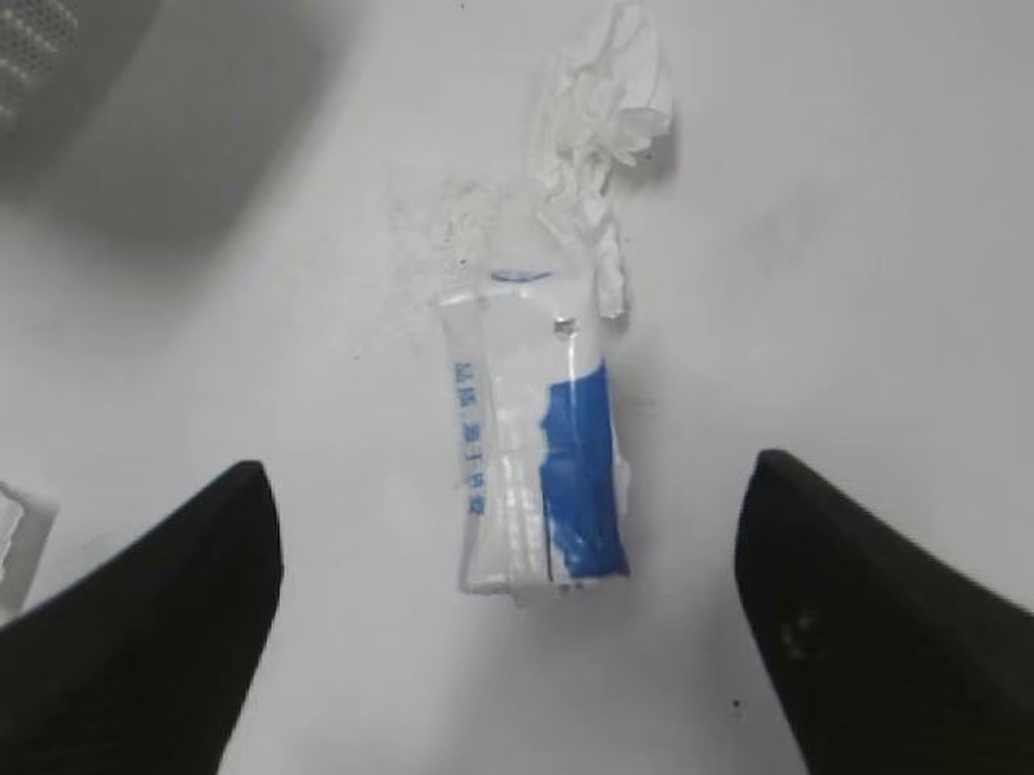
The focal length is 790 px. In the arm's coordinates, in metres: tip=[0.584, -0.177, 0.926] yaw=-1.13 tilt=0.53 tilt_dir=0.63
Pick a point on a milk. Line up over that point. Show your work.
Milk: at (533, 469)
Spot straight below the gripper: (529, 502)
Gap right in the picture ≈ 0.001 m
Gap up in the picture ≈ 0.006 m
Picture right, in the arm's axes = (cos(yaw), sin(yaw)) = (cos(-1.13), sin(-1.13)) = (0.427, -0.904)
Picture up, in the arm's axes = (-sin(yaw), cos(yaw)) = (0.904, 0.427)
Move = gap right · picture right + gap up · picture up = 0.001 · (0.427, -0.904) + 0.006 · (0.904, 0.427) = (0.006, 0.002) m
Target = tip + move = (0.584, -0.177) + (0.006, 0.002) = (0.590, -0.175) m
Distance to move = √(0.006² + 0.002²) = 0.006 m
Lined up already (within 0.02 m)? 0.006 < 0.02, so yes
